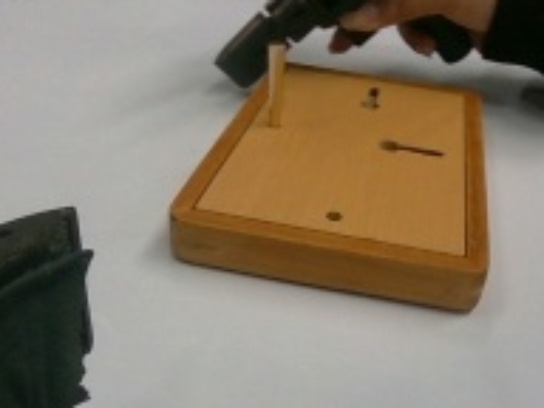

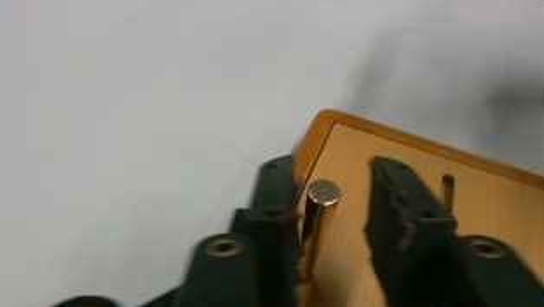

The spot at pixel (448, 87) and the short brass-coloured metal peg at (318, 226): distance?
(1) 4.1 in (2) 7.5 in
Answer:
(2) 7.5 in
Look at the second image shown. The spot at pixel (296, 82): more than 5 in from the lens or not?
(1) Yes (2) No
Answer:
(1) Yes
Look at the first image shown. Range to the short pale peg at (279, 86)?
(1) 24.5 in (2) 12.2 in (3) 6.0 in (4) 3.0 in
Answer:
(2) 12.2 in
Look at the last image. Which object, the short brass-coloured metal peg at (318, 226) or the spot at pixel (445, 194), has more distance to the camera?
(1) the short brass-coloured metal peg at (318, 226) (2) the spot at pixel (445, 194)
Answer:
(2) the spot at pixel (445, 194)
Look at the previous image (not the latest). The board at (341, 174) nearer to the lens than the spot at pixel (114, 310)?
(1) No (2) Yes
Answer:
(1) No
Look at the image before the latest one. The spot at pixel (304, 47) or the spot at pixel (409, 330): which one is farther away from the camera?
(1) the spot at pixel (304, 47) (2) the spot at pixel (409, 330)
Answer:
(1) the spot at pixel (304, 47)
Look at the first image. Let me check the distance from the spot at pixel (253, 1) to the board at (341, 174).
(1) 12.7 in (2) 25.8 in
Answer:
(1) 12.7 in
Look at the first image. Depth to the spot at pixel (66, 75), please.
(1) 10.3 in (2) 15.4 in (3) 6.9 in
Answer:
(2) 15.4 in
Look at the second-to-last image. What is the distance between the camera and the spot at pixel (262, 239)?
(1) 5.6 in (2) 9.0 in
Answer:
(2) 9.0 in
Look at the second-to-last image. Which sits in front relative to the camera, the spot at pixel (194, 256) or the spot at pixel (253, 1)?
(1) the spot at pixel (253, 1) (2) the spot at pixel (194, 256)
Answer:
(2) the spot at pixel (194, 256)
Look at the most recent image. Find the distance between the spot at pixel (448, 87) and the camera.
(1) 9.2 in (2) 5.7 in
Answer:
(1) 9.2 in
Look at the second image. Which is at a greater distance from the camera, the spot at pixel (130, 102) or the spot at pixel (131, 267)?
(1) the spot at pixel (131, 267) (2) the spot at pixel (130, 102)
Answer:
(2) the spot at pixel (130, 102)
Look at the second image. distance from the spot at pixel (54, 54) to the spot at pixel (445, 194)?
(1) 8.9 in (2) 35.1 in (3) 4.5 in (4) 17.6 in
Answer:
(1) 8.9 in
